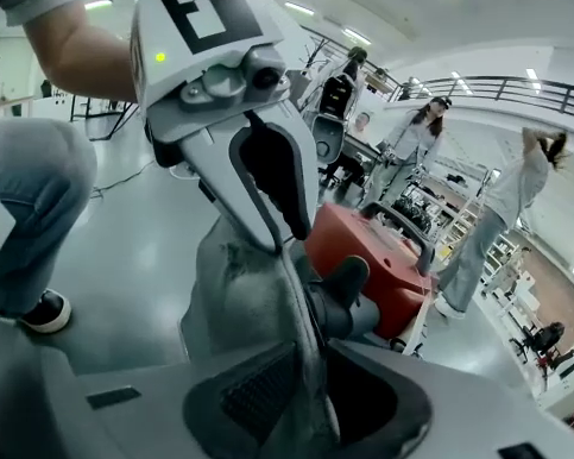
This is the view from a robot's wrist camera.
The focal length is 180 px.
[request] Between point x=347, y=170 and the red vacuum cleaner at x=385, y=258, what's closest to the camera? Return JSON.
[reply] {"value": "red vacuum cleaner at x=385, y=258"}
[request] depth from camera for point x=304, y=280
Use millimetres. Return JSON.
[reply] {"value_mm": 215}
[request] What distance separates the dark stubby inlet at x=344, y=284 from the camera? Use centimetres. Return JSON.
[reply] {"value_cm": 14.7}
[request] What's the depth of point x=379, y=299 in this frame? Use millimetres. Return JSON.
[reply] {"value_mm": 161}
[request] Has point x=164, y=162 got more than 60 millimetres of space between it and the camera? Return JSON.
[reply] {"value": true}
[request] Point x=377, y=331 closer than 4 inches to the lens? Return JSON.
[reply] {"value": false}
